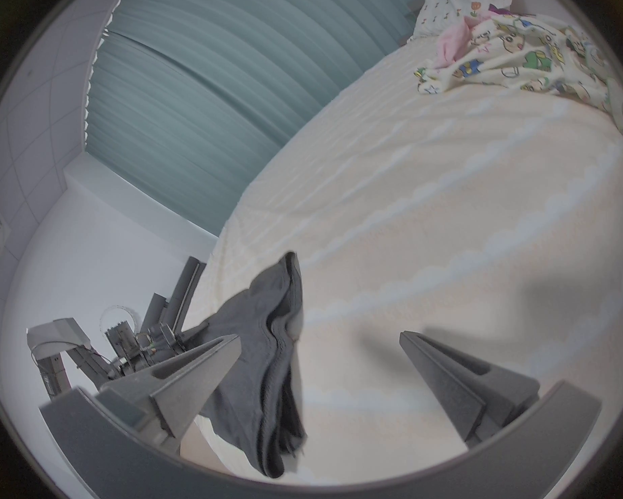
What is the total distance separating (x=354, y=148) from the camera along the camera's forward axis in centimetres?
29.3

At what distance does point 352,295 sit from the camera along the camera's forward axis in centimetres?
15.4

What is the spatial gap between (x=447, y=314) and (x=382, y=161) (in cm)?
19.9

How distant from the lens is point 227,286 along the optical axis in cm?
44.9

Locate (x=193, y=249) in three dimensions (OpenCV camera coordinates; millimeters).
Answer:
(-1596, 4, 2099)

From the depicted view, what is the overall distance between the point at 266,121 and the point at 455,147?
1.554m

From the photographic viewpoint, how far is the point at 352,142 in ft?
1.020

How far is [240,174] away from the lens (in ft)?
5.403

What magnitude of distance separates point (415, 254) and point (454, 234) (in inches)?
1.36

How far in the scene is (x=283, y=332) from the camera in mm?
183

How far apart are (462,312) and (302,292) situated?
0.163 m

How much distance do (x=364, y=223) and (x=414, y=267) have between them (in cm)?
7.9

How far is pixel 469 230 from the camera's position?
3.91 inches

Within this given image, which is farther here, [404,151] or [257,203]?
[257,203]

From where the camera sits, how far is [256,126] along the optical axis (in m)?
1.272

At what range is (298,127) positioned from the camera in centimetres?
128.0

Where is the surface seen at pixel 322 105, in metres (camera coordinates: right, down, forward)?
(0.082, -1.118, 1.125)

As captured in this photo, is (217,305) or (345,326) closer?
(345,326)

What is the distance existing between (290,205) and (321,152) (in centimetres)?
17.6

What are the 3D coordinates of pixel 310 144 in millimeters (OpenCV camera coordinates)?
(-6, -376, 569)

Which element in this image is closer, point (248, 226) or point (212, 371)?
point (212, 371)

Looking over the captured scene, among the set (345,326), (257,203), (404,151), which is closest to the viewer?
(345,326)

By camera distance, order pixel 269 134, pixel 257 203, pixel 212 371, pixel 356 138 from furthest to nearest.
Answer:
pixel 269 134 → pixel 257 203 → pixel 356 138 → pixel 212 371
